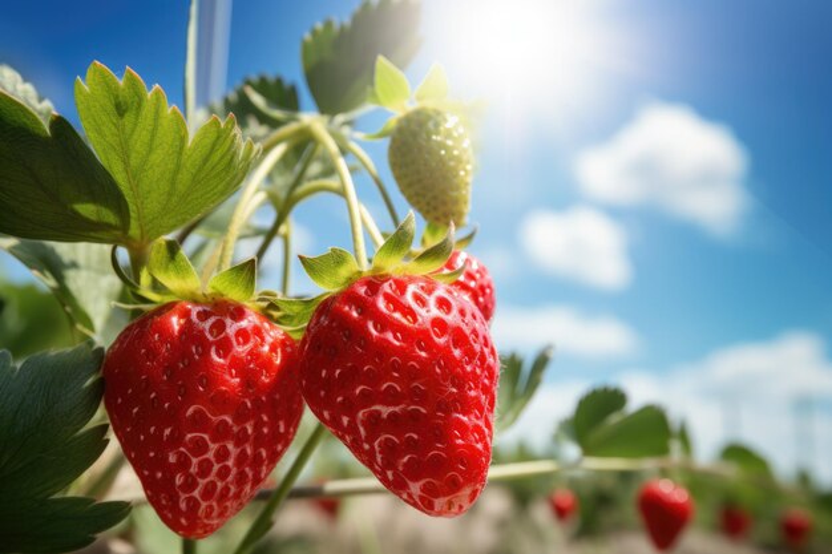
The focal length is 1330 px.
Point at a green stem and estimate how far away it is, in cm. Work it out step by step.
Location: (347, 190)
Edges: (319, 122), (366, 269)
Span in the image = sqrt((366 - 319)^2 + (269 - 122)^2) = 154 px
Real span: about 2.6 cm
Distance = focal length * real span / span in the image = 1330 * 2.6 / 154 = 22.5 cm
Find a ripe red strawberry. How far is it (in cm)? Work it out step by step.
Location: (407, 387)
Edges: (356, 280), (465, 509)
Span in the image = sqrt((465 - 356)^2 + (509 - 280)^2) = 254 px
Real span: about 4.0 cm
Distance = focal length * real span / span in the image = 1330 * 4.0 / 254 = 20.9 cm
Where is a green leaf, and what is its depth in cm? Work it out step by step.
Location: (158, 153)
Edges: (77, 80), (215, 205)
Span in the image = sqrt((215 - 77)^2 + (205 - 80)^2) = 186 px
Real span: about 2.9 cm
Distance = focal length * real span / span in the image = 1330 * 2.9 / 186 = 20.7 cm
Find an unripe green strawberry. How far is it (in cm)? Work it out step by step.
Location: (433, 164)
Edges: (417, 108), (448, 223)
Span in the image = sqrt((448 - 417)^2 + (223 - 108)^2) = 119 px
Real span: about 2.2 cm
Distance = focal length * real span / span in the image = 1330 * 2.2 / 119 = 24.6 cm
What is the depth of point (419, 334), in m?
0.213
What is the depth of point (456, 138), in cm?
24.8
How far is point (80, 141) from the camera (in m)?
0.202
